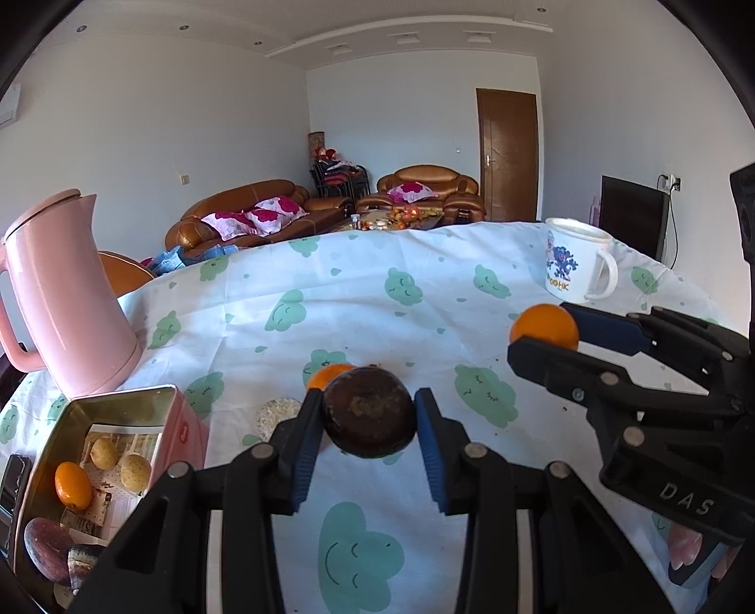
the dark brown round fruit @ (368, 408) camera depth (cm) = 10.4
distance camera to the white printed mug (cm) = 27.7
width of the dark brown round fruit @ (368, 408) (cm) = 3.5
